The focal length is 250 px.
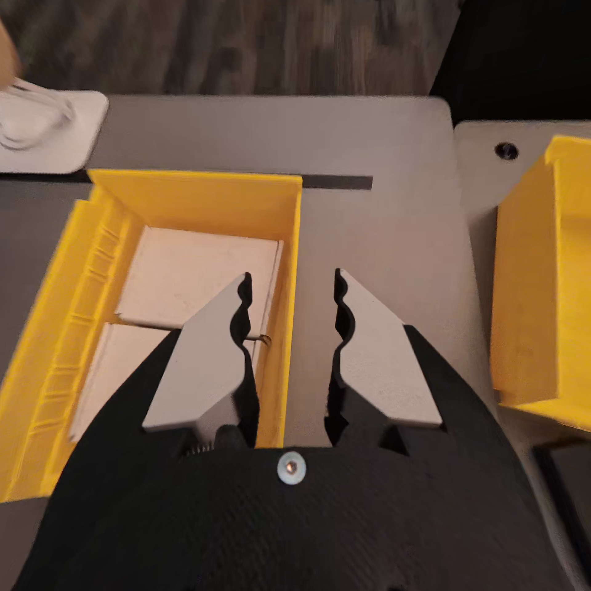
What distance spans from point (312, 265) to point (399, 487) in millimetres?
281

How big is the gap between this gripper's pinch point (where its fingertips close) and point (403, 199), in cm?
26.8

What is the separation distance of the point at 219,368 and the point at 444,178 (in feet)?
1.32

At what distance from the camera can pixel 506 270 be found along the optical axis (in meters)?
0.31

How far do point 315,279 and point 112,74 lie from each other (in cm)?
210.2

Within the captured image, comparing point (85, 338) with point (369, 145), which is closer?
point (85, 338)

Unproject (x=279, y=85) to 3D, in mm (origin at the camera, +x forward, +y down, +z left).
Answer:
(1404, -1188, 93)

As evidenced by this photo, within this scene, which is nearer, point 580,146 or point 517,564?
point 517,564

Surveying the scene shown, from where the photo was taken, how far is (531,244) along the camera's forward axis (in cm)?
27.4

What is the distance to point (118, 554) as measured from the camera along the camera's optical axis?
0.04 m

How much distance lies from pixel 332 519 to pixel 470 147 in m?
0.53

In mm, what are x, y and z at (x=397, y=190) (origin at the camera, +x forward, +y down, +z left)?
(345, -146, -142)

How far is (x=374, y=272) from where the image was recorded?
1.024ft

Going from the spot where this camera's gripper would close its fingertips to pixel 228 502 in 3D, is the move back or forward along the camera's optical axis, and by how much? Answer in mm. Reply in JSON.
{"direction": "back", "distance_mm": 108}

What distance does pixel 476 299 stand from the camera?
0.975 feet

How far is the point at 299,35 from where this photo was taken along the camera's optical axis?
1521 millimetres

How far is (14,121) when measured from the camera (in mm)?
392

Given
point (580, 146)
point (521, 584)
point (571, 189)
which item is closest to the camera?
point (521, 584)

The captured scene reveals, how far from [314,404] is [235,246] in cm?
19.1

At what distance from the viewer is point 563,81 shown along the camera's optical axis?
0.46 meters

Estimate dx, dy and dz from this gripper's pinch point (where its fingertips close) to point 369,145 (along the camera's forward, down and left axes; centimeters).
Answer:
(21.6, -21.1, -11.1)

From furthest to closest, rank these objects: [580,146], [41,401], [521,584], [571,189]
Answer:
[571,189], [580,146], [41,401], [521,584]

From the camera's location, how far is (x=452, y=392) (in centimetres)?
6.9

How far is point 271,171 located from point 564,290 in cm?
42.5

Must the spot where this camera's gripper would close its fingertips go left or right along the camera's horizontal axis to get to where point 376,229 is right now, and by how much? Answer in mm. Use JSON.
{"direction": "right", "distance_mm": 109}

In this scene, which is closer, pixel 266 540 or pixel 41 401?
pixel 266 540

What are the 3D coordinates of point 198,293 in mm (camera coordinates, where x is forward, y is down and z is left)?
(253, -2, 99)
